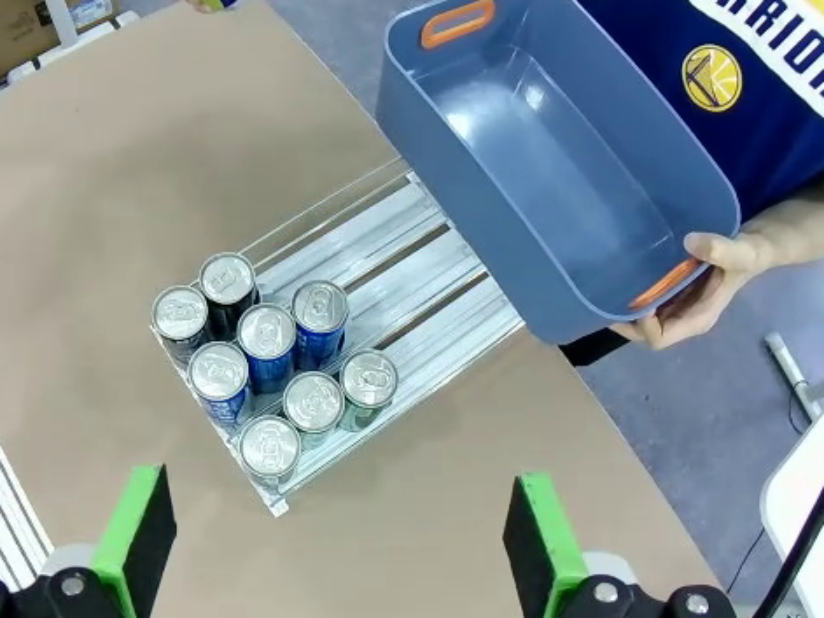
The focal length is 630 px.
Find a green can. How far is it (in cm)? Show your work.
Pixel: (368, 377)
Opposite edges: (343, 391), (394, 391)
Apparent size = 394 - 343 = 51 px
Real size: about 4.3 cm
Depth = focal length * real size / apparent size = 630 * 4.3 / 51 = 53.1 cm
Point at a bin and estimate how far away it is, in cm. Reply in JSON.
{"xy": [543, 140], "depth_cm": 53.2}
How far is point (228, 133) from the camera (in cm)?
77.6
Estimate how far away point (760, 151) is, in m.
0.47
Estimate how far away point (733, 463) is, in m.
1.61
